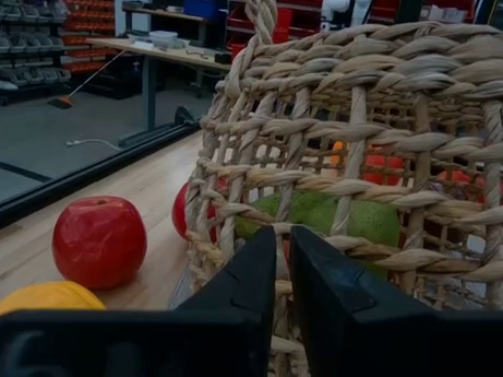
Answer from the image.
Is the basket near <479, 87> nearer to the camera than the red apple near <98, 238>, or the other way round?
basket
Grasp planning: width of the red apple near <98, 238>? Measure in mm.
79
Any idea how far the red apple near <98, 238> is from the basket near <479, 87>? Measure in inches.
11.4
